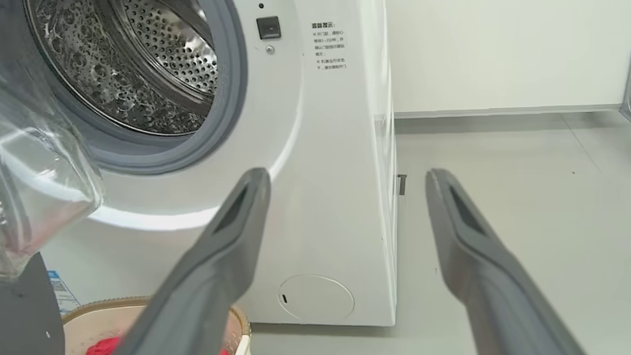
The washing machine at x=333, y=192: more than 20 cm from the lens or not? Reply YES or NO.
YES
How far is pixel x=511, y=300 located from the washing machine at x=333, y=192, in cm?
38.1 cm
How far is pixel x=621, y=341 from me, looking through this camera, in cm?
51.9 cm
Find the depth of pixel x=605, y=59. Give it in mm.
853 mm
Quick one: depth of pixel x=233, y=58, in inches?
15.7 in
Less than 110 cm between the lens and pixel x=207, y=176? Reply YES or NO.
YES
